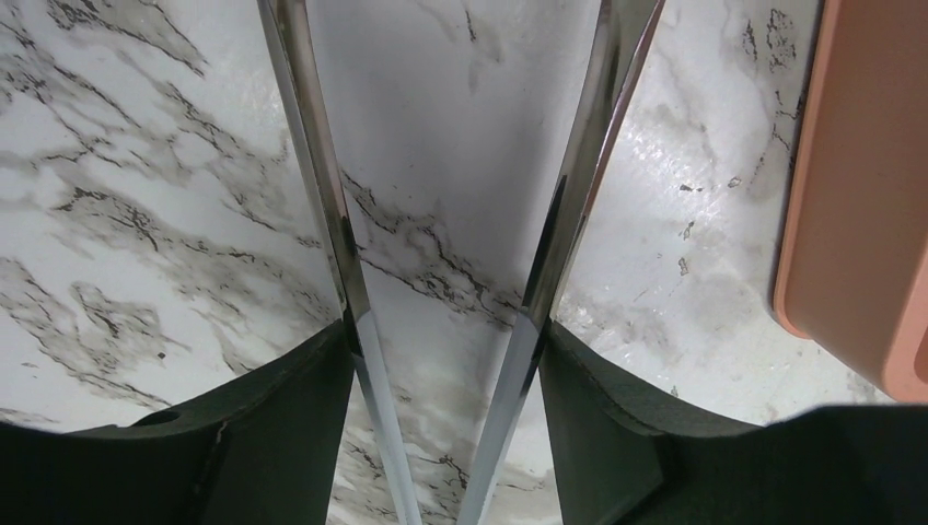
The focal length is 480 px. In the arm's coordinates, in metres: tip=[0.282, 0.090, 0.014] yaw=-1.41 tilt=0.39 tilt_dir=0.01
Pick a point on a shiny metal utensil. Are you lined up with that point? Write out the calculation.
Shiny metal utensil: pixel (626, 21)
Spot straight below the gripper: (445, 321)
Error right in the image ≈ 0.044 m
Error up in the image ≈ 0.086 m
Image right, in the arm's axes = (cos(yaw), sin(yaw)) = (cos(-1.41), sin(-1.41)) = (0.160, -0.987)
Image up, in the arm's axes = (-sin(yaw), cos(yaw)) = (0.987, 0.160)
Move = error right * image right + error up * image up = 0.044 * (0.160, -0.987) + 0.086 * (0.987, 0.160) = (0.092, -0.030) m
Goal = tip + move = (0.282, 0.090) + (0.092, -0.030) = (0.374, 0.060) m
Distance to move = sqrt(0.092^2 + (-0.030)^2) = 0.097 m
Lined up (within 0.02 m)? 0.097 >= 0.02, so no
